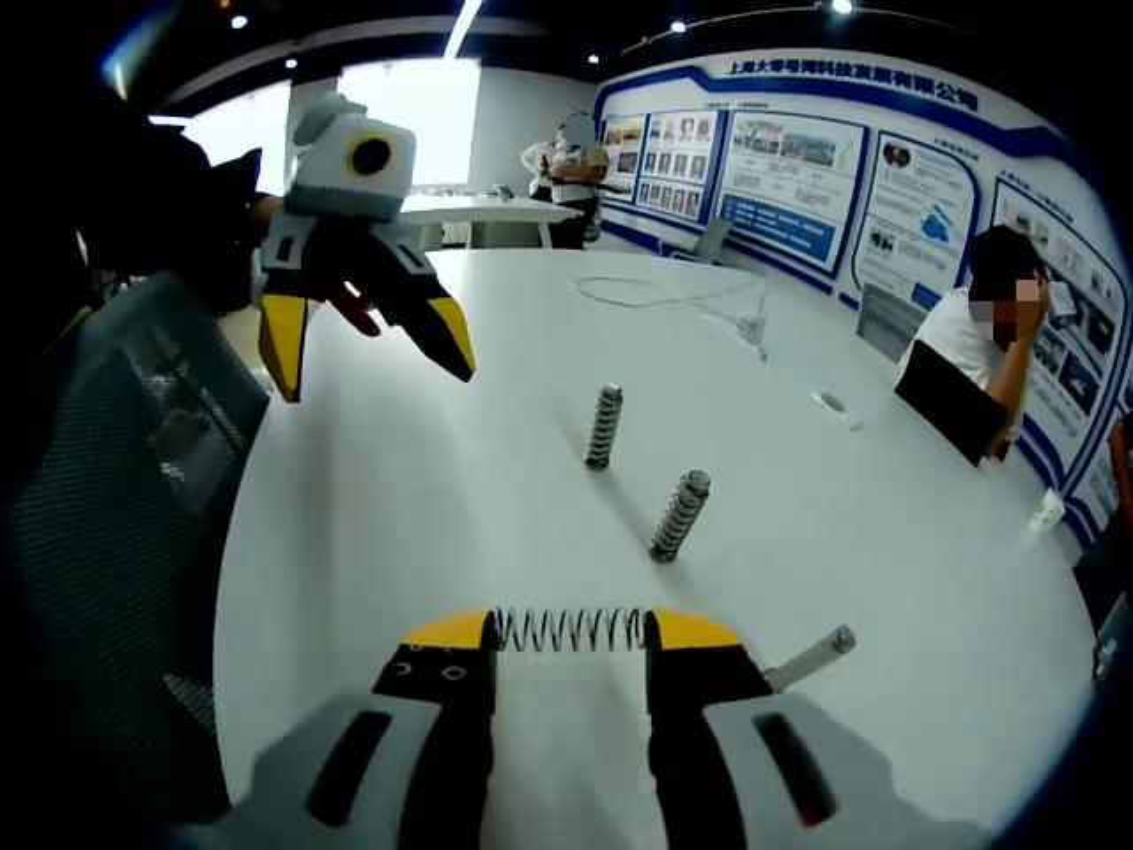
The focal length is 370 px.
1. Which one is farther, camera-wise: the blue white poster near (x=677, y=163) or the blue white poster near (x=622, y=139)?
blue white poster near (x=622, y=139)
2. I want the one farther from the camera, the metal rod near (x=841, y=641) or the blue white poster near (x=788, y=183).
blue white poster
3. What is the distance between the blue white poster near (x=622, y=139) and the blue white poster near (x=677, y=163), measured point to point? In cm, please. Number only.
109
